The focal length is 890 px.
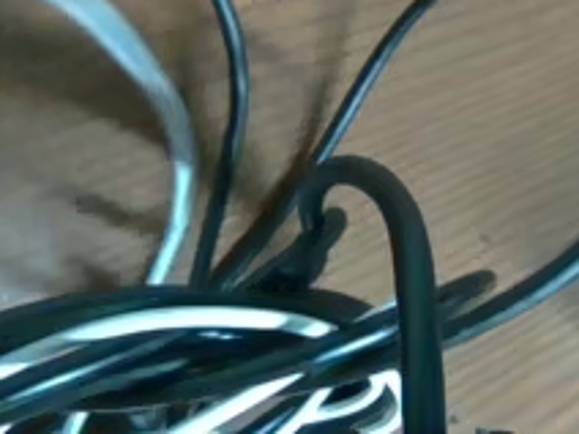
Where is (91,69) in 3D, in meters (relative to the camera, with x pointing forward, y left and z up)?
(0.219, 0.046, 0.035)

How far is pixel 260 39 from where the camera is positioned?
9.41 inches

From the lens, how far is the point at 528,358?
286mm

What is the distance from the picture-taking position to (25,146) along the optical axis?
21.3 cm

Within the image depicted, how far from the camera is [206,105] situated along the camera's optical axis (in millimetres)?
233

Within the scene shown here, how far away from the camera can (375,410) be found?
0.689 ft

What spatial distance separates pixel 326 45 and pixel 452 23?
0.150ft

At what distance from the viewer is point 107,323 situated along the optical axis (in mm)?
176

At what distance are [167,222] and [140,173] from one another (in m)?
0.014

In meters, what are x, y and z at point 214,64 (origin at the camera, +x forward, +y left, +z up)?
(0.233, 0.018, 0.040)

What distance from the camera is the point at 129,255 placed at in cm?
22.5

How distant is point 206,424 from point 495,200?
13.3 centimetres

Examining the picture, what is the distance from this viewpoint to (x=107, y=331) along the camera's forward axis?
176 millimetres

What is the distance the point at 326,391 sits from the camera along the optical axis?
20.0 cm

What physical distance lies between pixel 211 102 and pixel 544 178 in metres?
0.120

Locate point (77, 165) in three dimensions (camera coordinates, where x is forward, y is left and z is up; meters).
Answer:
(0.219, 0.049, 0.012)

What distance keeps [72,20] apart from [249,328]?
0.287 ft
